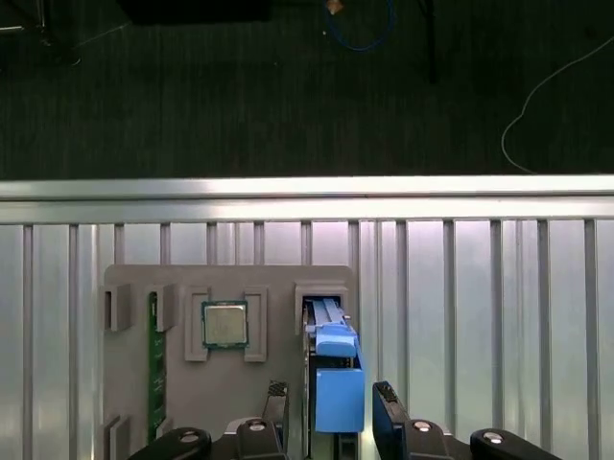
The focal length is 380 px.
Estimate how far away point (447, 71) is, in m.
1.12
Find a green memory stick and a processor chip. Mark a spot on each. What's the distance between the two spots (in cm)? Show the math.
Green memory stick: at (154, 356), depth ≈ 29.0 cm
Processor chip: at (223, 325), depth ≈ 29.7 cm
Gap in the image plane ≈ 5.6 cm
Depth gap = 29.7 − 29.0 = 0.7 cm
Straight-line distance = √(gap in the image plane² + depth gap²) = √(5.6² + 0.7²) = 5.6 cm
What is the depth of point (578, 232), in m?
0.32
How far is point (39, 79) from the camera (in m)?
1.13
